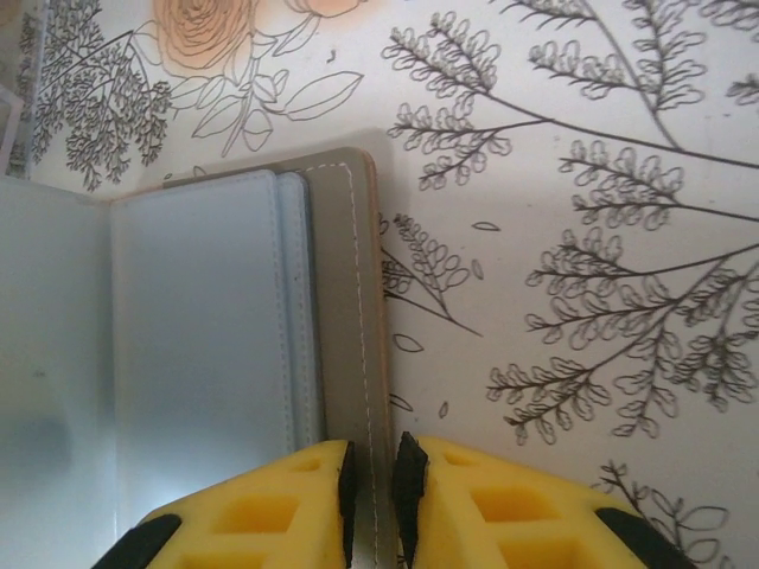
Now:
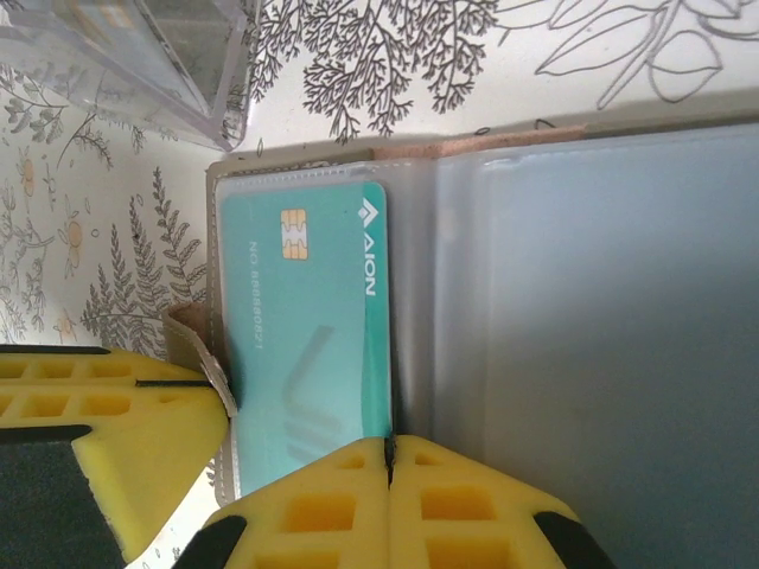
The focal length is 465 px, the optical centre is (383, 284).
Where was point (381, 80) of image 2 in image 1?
[112, 144]
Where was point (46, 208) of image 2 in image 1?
out of view
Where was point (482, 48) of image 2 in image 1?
[165, 121]
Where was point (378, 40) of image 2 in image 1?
[110, 118]
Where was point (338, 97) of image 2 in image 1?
[87, 158]
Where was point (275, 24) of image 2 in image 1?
[47, 106]
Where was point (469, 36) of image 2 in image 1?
[158, 114]
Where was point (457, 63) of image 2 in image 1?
[152, 132]
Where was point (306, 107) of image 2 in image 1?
[68, 166]
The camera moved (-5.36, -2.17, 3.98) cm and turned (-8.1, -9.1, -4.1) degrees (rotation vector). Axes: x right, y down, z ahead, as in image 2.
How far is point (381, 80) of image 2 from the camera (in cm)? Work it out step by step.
In image 1: (112, 144)
Lens distortion: small
With the camera's turn undone = (112, 144) rotated by (8.1, 9.1, 4.1) degrees = (204, 66)
Disparity in x = 204 - 381 = -177 px
Pixels from centre = 204 - 383 = -179 px
Depth = (focal length * move right - pixels from centre * move ahead) / disparity = (465 * (-5.36) - (-179) * 3.98) / (-177) = (-2492.4 - (-712.42)) / (-177) = -1779.98 / (-177) = 10.1 cm
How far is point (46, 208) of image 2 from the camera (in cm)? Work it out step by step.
In image 1: out of view, so can't triangulate
Depth by eye ≈ 21.1 cm
